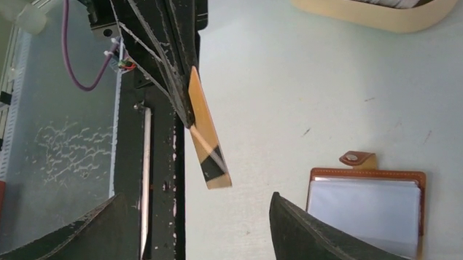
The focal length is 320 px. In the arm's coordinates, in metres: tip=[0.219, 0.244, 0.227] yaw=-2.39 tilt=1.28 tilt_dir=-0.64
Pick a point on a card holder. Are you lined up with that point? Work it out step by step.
Card holder: at (362, 160)
Where the gripper would land if lowered vertically: (305, 243)
Gap right in the picture ≈ 0.067 m
Gap up in the picture ≈ 0.069 m
Picture right, in the arm's axes = (cos(yaw), sin(yaw)) = (cos(-2.39), sin(-2.39)) = (-0.731, -0.683)
Picture up, in the arm's axes = (-sin(yaw), cos(yaw)) = (0.683, -0.731)
Move = gap right × picture right + gap up × picture up = 0.067 × (-0.731, -0.683) + 0.069 × (0.683, -0.731) = (-0.002, -0.096) m
New position = tip + move = (0.219, 0.244) + (-0.002, -0.096) = (0.217, 0.148) m
Distance to move = √((-0.002)² + (-0.096)²) = 0.096 m
Lined up (within 0.02 m)? 0.096 ≥ 0.02, so no
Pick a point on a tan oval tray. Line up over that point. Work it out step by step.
Tan oval tray: at (413, 20)
Where the gripper would land if lowered vertically: (305, 243)
Gap right in the picture ≈ 0.133 m
Gap up in the picture ≈ 0.200 m
Picture right, in the arm's axes = (cos(yaw), sin(yaw)) = (cos(-2.39), sin(-2.39)) = (-0.731, -0.683)
Picture up, in the arm's axes = (-sin(yaw), cos(yaw)) = (0.683, -0.731)
Move = gap right × picture right + gap up × picture up = 0.133 × (-0.731, -0.683) + 0.200 × (0.683, -0.731) = (0.039, -0.237) m
New position = tip + move = (0.219, 0.244) + (0.039, -0.237) = (0.258, 0.007) m
Distance to move = √(0.039² + (-0.237)²) = 0.240 m
Lined up before the move (within 0.02 m)? 0.240 ≥ 0.02, so no
